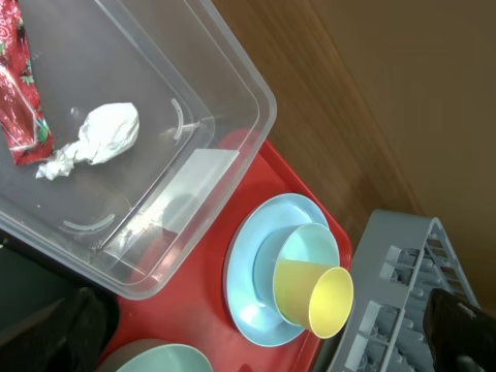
Comparing how far the yellow cup and the blue plate at column 289, row 210 are from the camera, the nearer is the yellow cup.
A gripper closing on the yellow cup needs an opening of about 89 mm.
